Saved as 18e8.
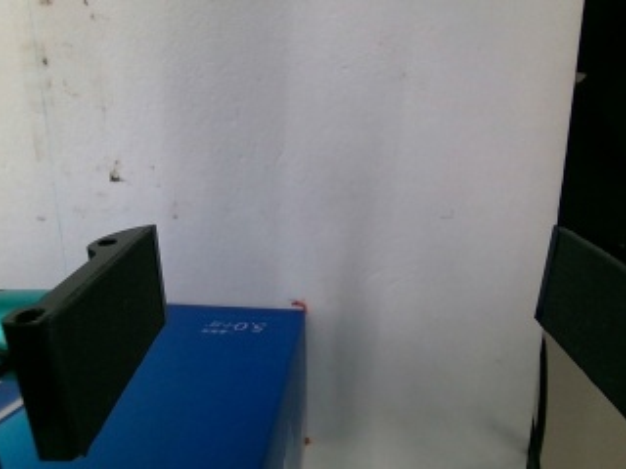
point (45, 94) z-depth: 249 mm
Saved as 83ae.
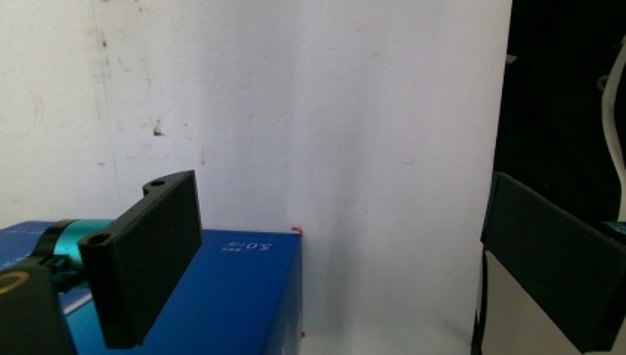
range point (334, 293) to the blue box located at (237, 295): 117 mm
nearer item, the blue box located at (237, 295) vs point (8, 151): the blue box located at (237, 295)
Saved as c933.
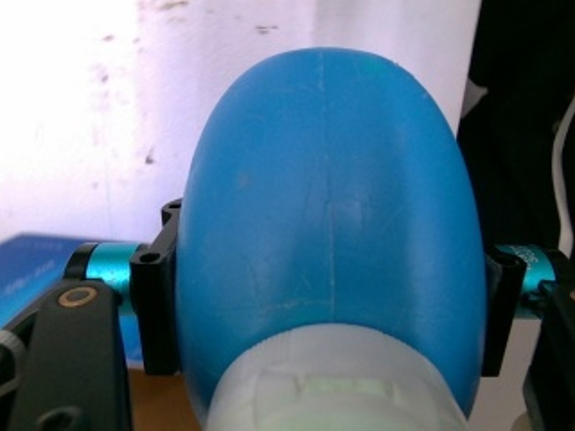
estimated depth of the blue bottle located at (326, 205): 72 mm
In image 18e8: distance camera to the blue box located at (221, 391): 179 mm
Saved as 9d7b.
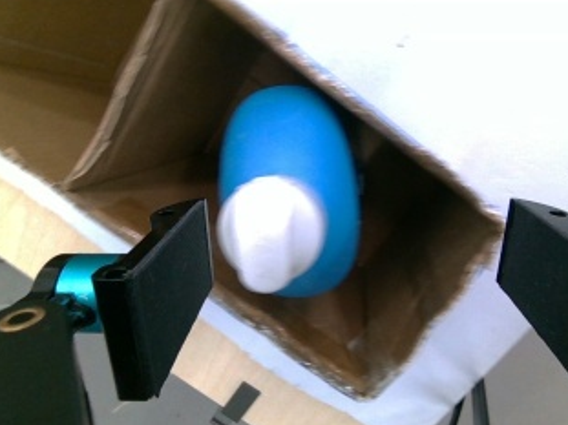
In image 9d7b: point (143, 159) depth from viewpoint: 208 mm
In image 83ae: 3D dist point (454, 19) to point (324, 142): 123 mm
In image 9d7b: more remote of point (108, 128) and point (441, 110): point (441, 110)
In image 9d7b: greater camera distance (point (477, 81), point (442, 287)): point (477, 81)
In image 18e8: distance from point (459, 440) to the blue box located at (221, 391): 177 mm
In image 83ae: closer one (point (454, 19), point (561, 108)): point (454, 19)
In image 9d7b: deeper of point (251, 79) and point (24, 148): point (251, 79)
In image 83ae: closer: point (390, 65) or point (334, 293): point (390, 65)
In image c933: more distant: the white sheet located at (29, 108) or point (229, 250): the white sheet located at (29, 108)
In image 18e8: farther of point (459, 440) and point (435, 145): point (459, 440)
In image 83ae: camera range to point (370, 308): 271 mm
